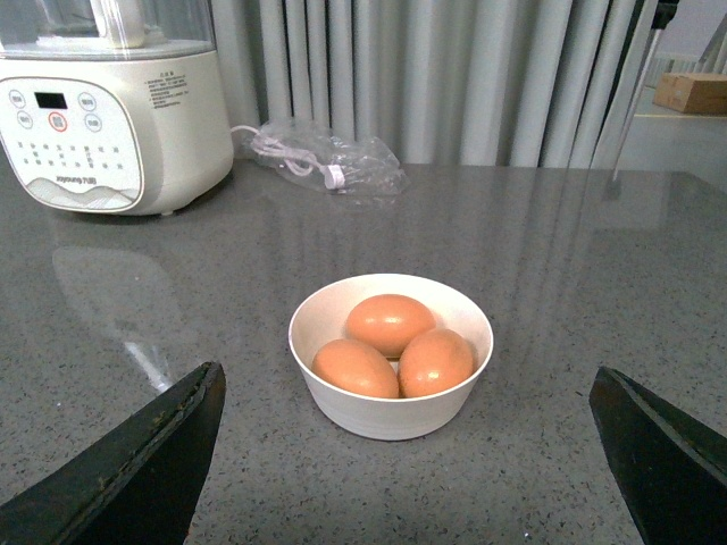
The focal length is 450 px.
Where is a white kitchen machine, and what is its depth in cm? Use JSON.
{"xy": [115, 125], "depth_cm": 42.6}
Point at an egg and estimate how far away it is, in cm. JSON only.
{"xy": [437, 360], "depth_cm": 24.7}
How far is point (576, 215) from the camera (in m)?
0.54
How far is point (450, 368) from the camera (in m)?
0.24
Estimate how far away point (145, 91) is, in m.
0.43
